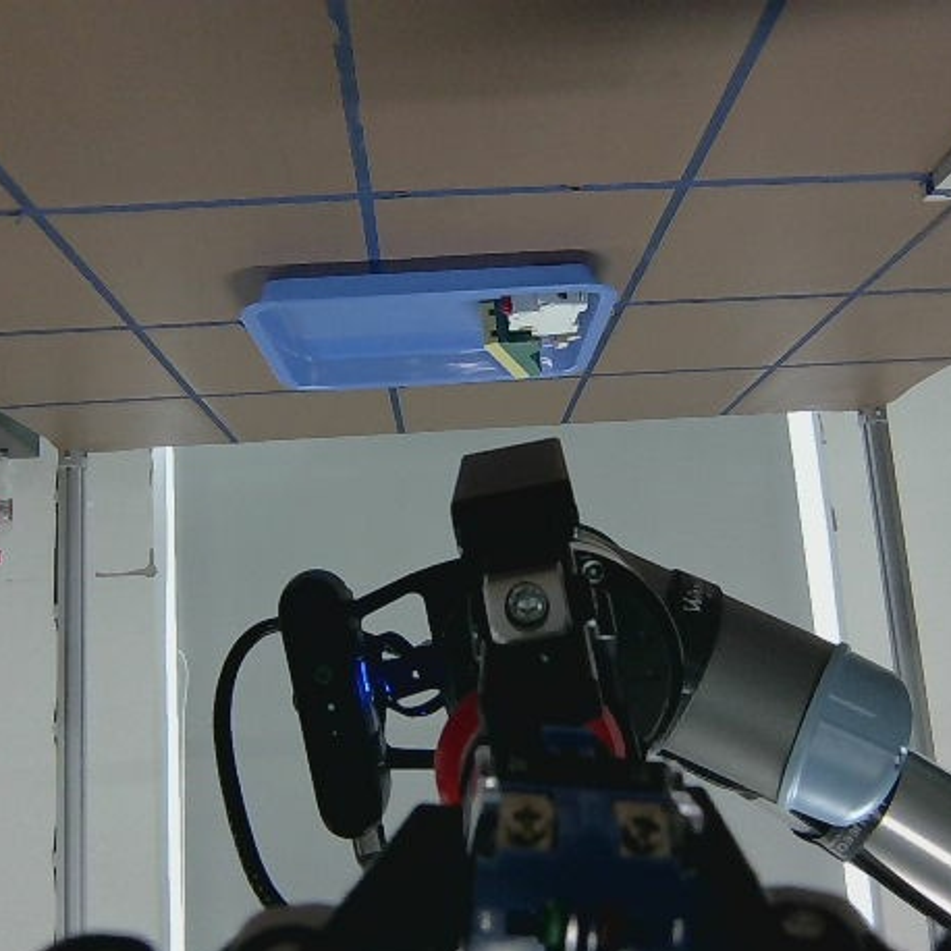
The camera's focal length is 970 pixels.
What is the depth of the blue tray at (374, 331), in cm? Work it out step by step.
Physical span ≈ 33.1 cm
Edges: (255, 337), (607, 318)
Apparent span = √((607 - 255)² + (337 - 318)²) = 353 px
Depth = focal length · physical span / apparent span = 970 · 33.1 / 353 = 91.0 cm
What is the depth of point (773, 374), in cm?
123.8
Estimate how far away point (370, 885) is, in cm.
12.6
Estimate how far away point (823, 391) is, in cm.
133.8
